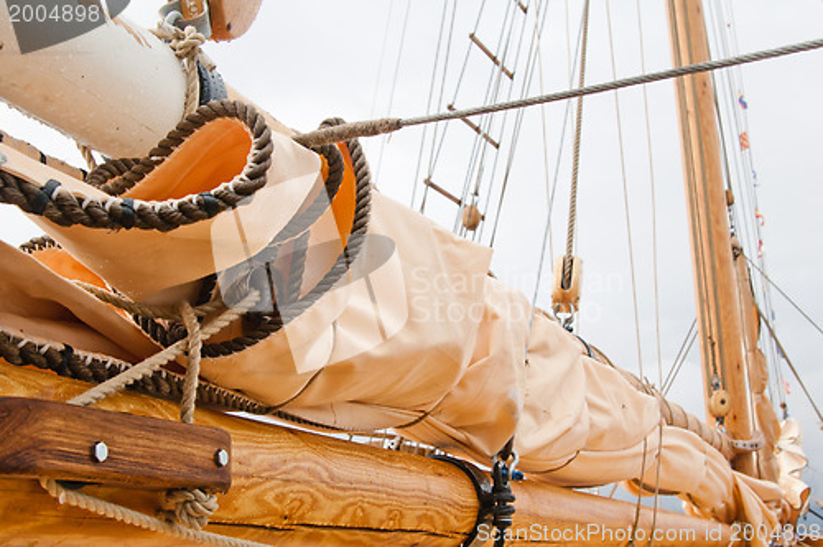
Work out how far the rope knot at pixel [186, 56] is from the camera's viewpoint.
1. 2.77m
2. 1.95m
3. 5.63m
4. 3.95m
2

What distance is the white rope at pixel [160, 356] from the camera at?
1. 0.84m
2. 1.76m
2

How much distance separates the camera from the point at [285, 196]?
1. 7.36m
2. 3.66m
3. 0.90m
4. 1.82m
4

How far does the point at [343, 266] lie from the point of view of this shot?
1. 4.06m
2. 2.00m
2

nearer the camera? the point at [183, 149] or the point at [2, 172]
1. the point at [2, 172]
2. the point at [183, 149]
1

